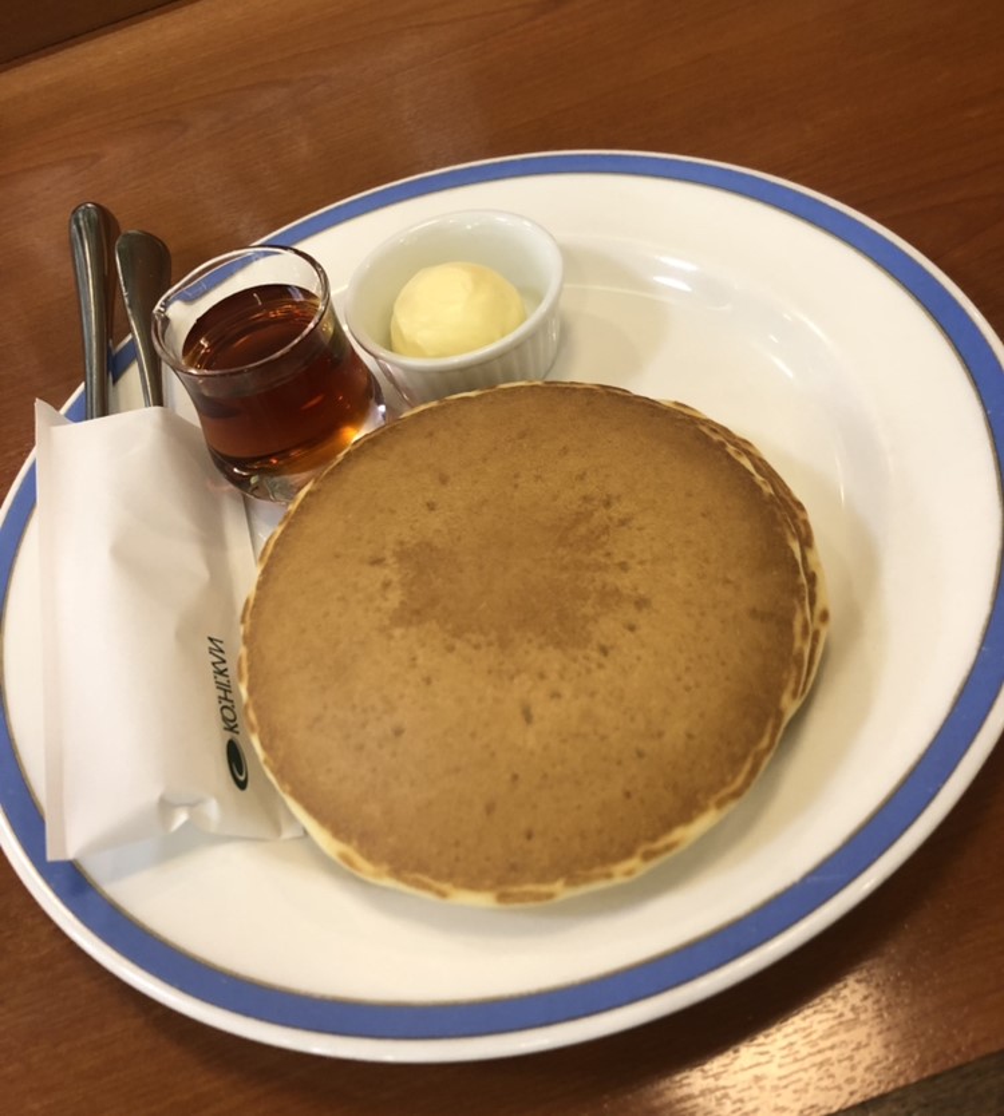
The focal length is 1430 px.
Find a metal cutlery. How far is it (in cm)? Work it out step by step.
Location: (94, 296)
Edge pixels: (91, 202), (99, 416)
Apparent span = sqrt((99 - 91)^2 + (416 - 202)^2) = 214 px
Real span: about 6.7 cm
Depth = focal length * real span / apparent span = 1430 * 6.7 / 214 = 44.8 cm
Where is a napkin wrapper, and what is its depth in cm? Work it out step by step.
Location: (143, 638)
Edge pixels: (123, 414), (159, 831)
Apparent span = sqrt((159 - 123)^2 + (831 - 414)^2) = 419 px
Real span: about 10.3 cm
Depth = focal length * real span / apparent span = 1430 * 10.3 / 419 = 35.2 cm
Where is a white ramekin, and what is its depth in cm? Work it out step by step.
Location: (471, 248)
Edge pixels: (348, 328), (562, 274)
Apparent span = sqrt((562 - 348)^2 + (328 - 274)^2) = 221 px
Real span: about 6.3 cm
Depth = focal length * real span / apparent span = 1430 * 6.3 / 221 = 40.8 cm
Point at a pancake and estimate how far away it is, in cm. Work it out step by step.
Location: (532, 640)
Edge pixels: (259, 748), (809, 527)
Apparent span = sqrt((809 - 259)^2 + (748 - 527)^2) = 593 px
Real span: about 13.5 cm
Depth = focal length * real span / apparent span = 1430 * 13.5 / 593 = 32.6 cm
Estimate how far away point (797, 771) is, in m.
0.324
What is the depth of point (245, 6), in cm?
54.1
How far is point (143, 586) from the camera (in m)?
0.357
